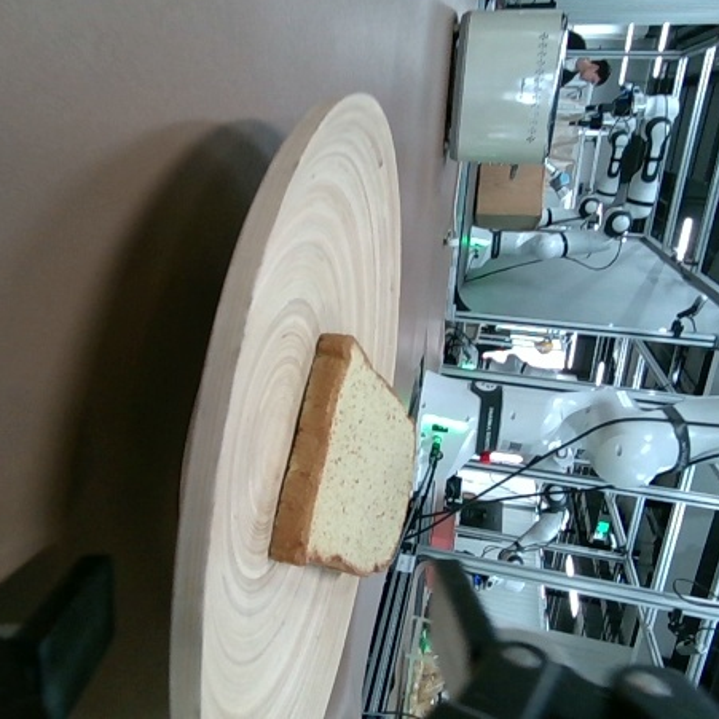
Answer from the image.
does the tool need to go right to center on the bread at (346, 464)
yes
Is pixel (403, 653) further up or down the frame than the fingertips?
down
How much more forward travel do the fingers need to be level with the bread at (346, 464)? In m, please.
0.155
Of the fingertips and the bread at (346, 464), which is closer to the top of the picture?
the bread at (346, 464)
